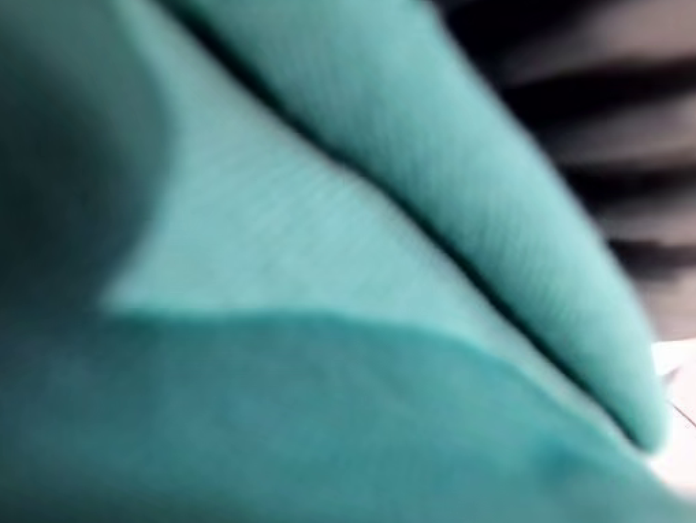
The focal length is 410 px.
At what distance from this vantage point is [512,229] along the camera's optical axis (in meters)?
0.06

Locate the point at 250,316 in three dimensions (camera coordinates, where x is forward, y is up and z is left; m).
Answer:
(0.061, -0.008, 0.014)

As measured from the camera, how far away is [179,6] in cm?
6.1

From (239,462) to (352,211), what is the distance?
0.04m

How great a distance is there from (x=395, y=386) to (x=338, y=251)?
22 millimetres

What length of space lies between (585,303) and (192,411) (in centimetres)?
5.9

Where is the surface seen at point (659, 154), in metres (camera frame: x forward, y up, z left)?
(0.073, 0.018, -0.054)

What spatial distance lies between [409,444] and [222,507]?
25 mm

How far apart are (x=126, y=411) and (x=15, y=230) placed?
2.8cm

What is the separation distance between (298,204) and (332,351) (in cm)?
2.2

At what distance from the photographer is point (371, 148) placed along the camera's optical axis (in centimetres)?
6.2

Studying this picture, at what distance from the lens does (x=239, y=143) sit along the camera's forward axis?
6.0 centimetres

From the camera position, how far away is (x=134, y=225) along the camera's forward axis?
59 millimetres

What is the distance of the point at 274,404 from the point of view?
5.4 cm

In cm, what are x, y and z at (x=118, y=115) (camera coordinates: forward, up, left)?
(5.7, 1.9, 3.0)

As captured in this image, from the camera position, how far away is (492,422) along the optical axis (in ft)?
0.19

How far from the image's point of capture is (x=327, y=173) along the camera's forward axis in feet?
0.21

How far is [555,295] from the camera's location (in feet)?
0.21
